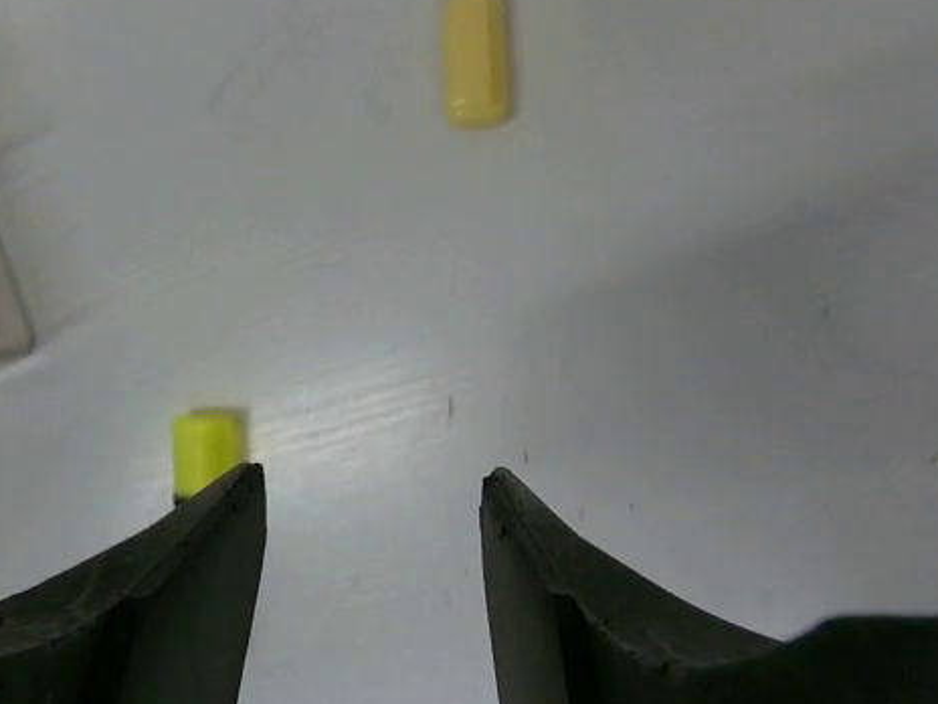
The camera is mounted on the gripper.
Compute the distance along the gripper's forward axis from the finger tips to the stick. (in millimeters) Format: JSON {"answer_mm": 208}
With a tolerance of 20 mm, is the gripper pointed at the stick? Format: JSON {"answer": false}
